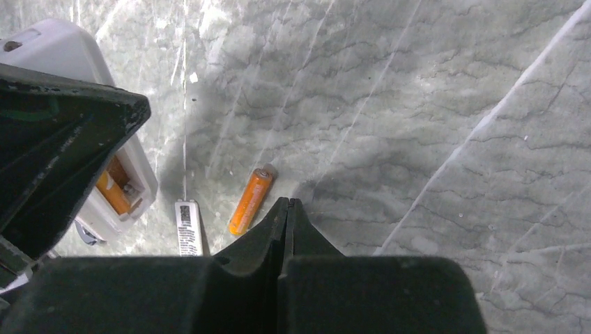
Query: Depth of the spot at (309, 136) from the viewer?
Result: 14.2 centimeters
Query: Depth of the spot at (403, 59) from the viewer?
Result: 11.2 centimeters
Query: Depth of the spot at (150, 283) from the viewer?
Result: 3.2 centimeters
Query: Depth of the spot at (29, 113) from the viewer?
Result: 8.8 centimeters
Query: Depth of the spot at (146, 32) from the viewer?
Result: 19.5 centimeters
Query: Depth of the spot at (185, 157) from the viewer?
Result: 19.8 centimeters
